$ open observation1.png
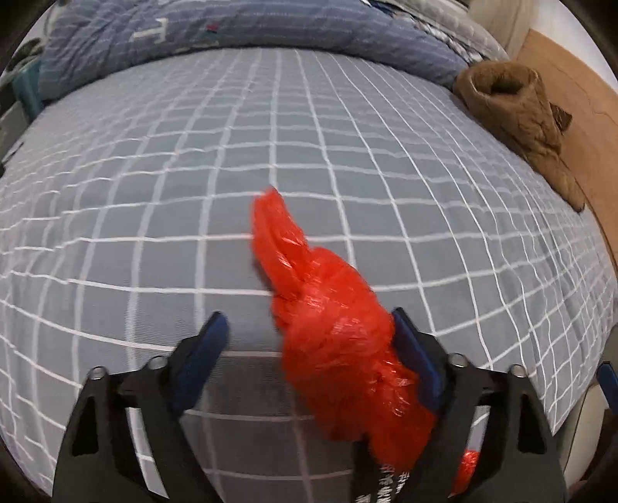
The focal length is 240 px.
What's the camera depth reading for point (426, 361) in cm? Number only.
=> 7.2
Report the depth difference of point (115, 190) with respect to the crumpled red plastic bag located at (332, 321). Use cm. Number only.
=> 6.9
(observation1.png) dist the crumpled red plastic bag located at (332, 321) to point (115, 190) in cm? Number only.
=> 21.1
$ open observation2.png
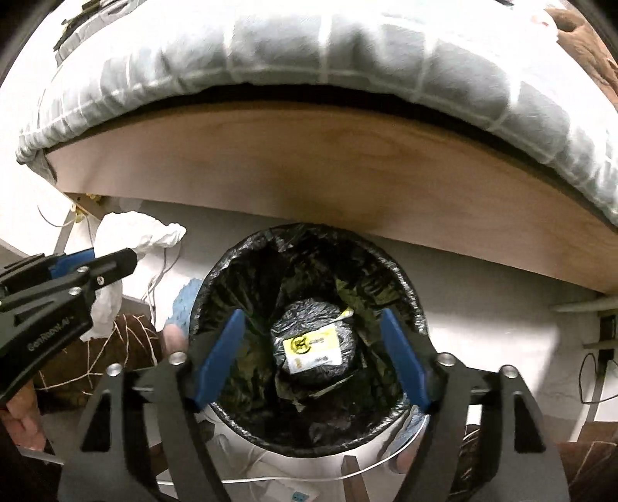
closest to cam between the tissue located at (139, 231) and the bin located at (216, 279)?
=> tissue
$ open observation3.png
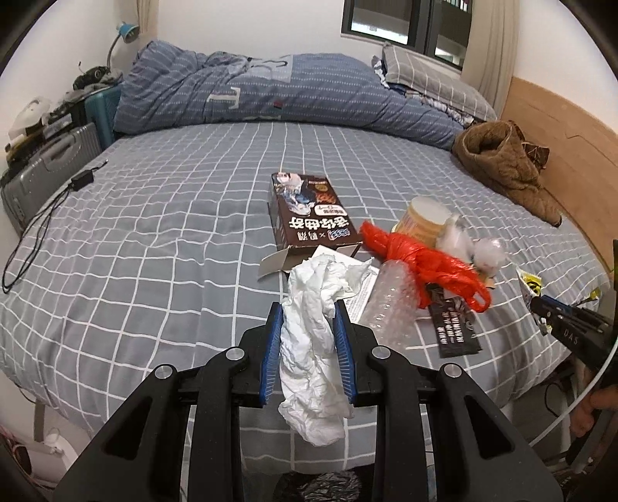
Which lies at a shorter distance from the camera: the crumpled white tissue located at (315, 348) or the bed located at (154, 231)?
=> crumpled white tissue
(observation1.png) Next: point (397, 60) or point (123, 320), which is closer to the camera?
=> point (123, 320)
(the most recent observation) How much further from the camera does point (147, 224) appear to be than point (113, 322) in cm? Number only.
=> 12.6
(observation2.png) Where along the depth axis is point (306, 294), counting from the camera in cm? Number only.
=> 46.0
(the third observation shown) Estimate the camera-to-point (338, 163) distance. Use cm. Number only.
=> 55.6
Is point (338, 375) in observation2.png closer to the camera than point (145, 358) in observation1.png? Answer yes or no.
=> no
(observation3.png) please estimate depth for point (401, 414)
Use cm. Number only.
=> 4.7
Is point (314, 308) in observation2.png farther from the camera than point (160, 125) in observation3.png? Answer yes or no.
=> no
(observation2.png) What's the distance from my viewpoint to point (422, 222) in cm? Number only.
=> 22.7
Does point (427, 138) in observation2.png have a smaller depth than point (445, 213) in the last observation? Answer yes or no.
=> yes
